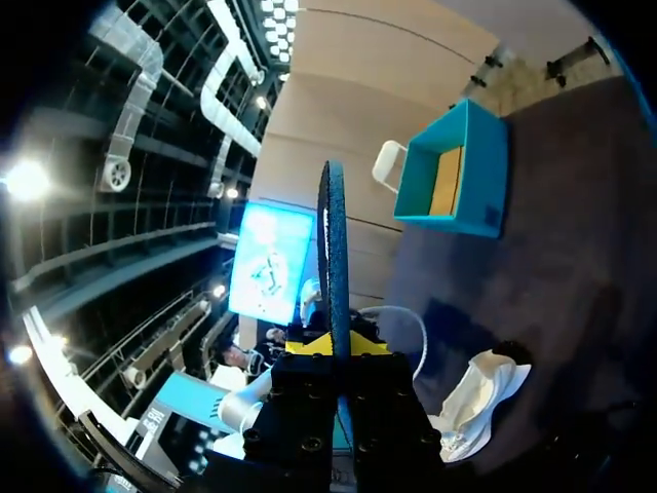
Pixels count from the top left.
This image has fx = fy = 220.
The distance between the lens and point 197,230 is 5219 mm.
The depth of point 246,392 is 458 mm.
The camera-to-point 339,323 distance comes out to 87 mm.
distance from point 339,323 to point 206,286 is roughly 7123 mm
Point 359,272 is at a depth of 2256 mm.
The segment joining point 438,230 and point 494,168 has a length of 318 mm.
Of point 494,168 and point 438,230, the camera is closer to point 494,168.
